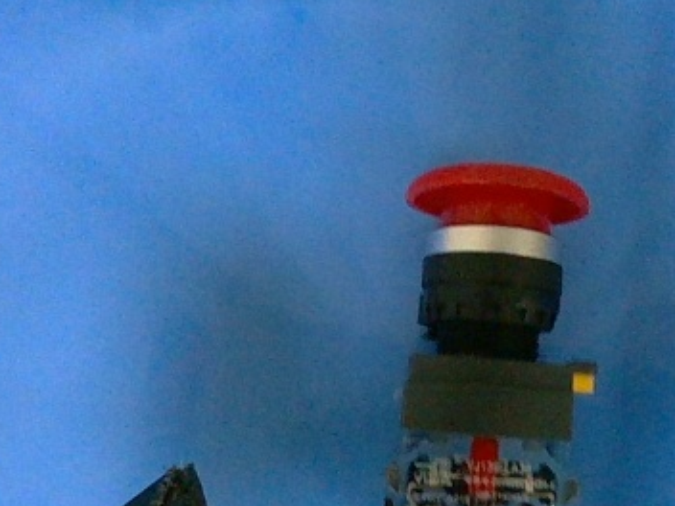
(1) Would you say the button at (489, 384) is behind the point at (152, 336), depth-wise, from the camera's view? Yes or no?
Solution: no
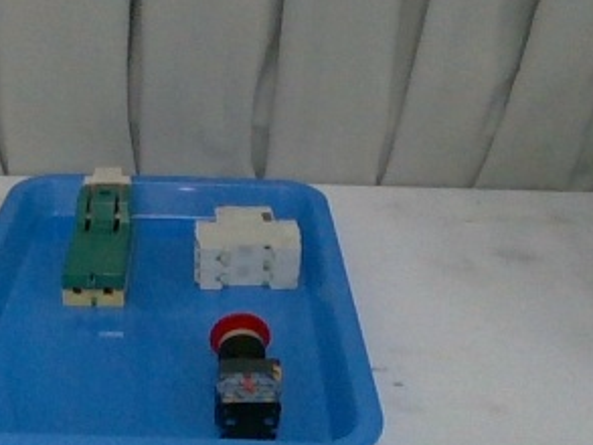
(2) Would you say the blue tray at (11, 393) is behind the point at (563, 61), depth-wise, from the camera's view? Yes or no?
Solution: no
